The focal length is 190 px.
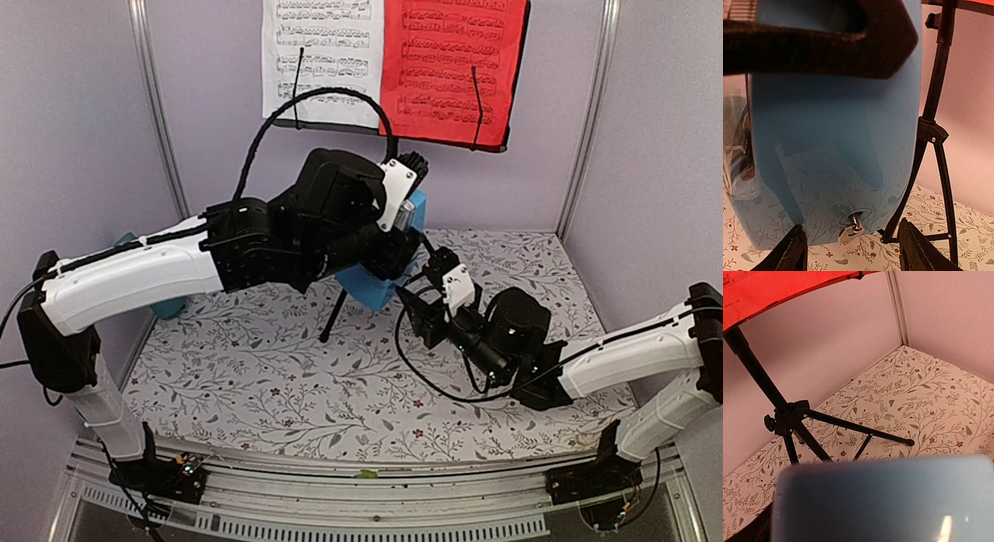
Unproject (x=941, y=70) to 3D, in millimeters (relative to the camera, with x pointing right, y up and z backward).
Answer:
(114, 88, -236)

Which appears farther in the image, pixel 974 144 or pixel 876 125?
pixel 974 144

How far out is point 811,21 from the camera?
3.8cm

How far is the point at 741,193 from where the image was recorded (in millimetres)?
63

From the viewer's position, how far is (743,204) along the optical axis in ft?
0.216

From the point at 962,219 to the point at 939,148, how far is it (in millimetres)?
358

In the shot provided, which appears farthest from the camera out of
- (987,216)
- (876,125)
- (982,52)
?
(987,216)

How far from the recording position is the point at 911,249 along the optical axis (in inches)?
2.96

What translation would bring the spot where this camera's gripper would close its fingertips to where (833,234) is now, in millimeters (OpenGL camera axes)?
(-11, -4, -4)

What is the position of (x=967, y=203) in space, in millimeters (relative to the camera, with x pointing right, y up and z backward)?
(356, -221, -534)

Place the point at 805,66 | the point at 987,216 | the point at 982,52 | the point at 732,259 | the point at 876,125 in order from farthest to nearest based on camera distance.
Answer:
1. the point at 987,216
2. the point at 982,52
3. the point at 732,259
4. the point at 876,125
5. the point at 805,66

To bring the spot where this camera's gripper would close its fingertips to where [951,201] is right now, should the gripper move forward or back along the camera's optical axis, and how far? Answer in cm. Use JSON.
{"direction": "forward", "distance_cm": 15.2}

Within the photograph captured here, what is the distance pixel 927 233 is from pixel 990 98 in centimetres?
39.6

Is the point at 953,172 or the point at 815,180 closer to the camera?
the point at 815,180

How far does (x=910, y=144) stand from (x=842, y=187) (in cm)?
3.3

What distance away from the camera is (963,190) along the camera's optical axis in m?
0.536

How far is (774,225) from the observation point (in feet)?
0.259

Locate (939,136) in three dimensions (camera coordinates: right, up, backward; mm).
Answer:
(111, -2, -248)

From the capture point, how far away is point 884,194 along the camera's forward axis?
0.091 m

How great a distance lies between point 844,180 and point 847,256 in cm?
33.0

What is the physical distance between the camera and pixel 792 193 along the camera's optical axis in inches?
2.78

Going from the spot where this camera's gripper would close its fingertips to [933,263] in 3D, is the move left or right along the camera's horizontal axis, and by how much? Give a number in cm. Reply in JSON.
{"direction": "right", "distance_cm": 3.1}

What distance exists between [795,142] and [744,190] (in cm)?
3.0

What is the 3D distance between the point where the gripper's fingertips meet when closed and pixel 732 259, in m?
0.321

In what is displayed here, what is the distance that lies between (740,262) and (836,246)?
0.629 ft

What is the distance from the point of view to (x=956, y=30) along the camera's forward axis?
45.3 cm

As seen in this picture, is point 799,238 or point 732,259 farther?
point 732,259
